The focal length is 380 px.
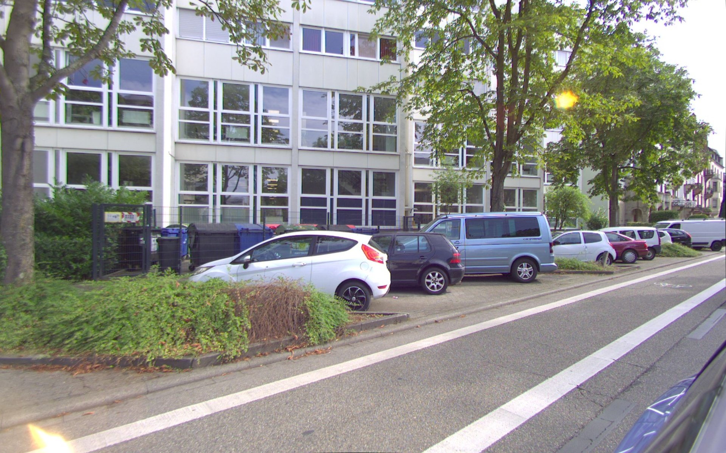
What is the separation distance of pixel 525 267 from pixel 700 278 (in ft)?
19.0

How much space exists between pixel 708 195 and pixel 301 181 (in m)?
84.1

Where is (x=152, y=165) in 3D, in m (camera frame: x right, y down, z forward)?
(-8.29, -2.18, 15.16)

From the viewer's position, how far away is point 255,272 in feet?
21.9

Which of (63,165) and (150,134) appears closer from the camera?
(150,134)

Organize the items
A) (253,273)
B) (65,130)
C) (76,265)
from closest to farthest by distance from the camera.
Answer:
(253,273)
(76,265)
(65,130)

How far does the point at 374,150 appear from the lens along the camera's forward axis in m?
18.9

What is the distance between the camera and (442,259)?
866 cm

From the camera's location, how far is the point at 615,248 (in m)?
14.8

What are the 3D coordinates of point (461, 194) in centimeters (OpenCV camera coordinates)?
(666, -170, 2432)

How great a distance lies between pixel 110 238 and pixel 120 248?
3.11 meters

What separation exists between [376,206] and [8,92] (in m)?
15.0

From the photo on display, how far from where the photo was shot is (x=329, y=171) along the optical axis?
2075cm

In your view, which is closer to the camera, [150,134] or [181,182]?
[150,134]

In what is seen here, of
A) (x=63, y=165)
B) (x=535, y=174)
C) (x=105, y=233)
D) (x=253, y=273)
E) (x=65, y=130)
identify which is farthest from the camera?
(x=535, y=174)

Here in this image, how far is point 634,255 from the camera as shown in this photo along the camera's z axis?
1663 cm

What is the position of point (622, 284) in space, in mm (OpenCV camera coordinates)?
(6953, 1588, 9878)

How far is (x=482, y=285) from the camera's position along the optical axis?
31.8 feet

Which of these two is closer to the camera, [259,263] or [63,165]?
[259,263]

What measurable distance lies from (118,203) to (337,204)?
10351 millimetres

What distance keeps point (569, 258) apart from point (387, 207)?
339 inches

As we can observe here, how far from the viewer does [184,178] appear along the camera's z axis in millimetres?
18743

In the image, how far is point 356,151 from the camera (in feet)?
61.3
